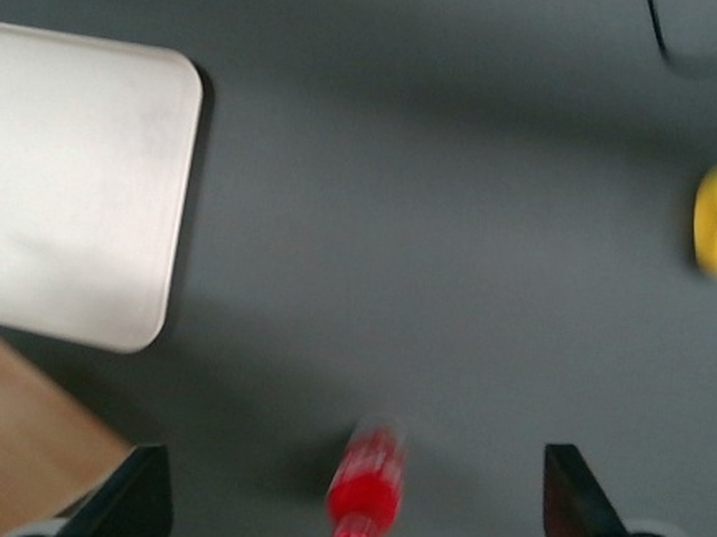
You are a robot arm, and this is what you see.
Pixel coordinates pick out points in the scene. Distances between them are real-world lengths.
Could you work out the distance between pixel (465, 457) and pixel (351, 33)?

385 millimetres

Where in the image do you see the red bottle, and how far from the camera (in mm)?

(363, 496), 442 millimetres

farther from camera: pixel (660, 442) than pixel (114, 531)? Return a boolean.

true

